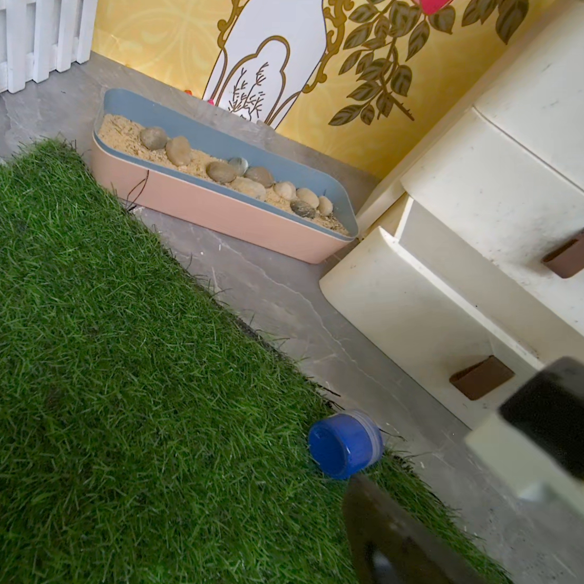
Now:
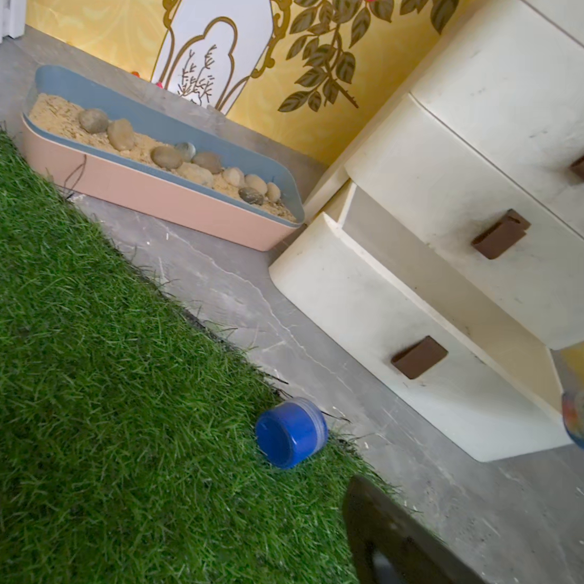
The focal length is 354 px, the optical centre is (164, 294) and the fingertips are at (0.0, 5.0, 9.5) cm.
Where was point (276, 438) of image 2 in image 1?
[329, 448]
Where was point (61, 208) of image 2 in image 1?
[124, 220]
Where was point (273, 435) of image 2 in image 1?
[326, 444]
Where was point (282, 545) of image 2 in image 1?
[335, 554]
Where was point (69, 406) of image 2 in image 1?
[133, 401]
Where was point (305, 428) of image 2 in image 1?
[360, 441]
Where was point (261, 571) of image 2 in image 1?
[315, 577]
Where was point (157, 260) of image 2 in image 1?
[210, 270]
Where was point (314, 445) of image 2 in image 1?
[369, 459]
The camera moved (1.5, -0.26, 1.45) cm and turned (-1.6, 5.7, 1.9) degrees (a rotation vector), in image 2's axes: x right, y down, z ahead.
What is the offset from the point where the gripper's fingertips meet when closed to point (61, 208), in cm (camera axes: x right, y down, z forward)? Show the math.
Same point in image 1: (124, 220)
Lens distortion: small
With the camera's turn undone = (124, 220) rotated by (1.6, -5.7, -1.9) degrees = (85, 210)
Parallax in x = 85 - 61 = 24 px
Pixels from centre = 85 - 164 = -79 px
Depth = (focal length * move right - pixels from centre * move ahead) / parallax = (354 * 1.5 - (-79) * 1.45) / 24 = (531 - (-114.55)) / 24 = 645.55 / 24 = 26.9 cm
Right of the camera ≈ -7.8 cm
Down from the camera ≈ -6.1 cm
Offset = (right, down, depth) - fingertips = (-7.8, -6.1, 26.9) - (0.0, 5.0, 9.5) = (-7.8, -11.1, 17.4) cm
Between the fingers? no
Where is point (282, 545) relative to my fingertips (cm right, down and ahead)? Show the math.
Same point in image 1: (335, 554)
Lens distortion: small
With the camera's turn undone = (335, 554) rotated by (1.6, -5.7, -1.9) degrees = (298, 524)
Parallax in y = 524 - 545 = -21 px
Pixels from centre = 524 - 294 = 230 px
Depth = (focal length * move down - pixels from centre * move ahead) / parallax = (354 * (-0.26) - 230 * 1.45) / (-21) = (-92.04 - 333.5) / (-21) = -425.54 / (-21) = 20.3 cm
Right of the camera ≈ 6.8 cm
Down from the camera ≈ 13.5 cm
Offset = (right, down, depth) - fingertips = (6.8, 13.5, 20.3) - (0.0, 5.0, 9.5) = (6.8, 8.5, 10.8) cm
Between the fingers? no
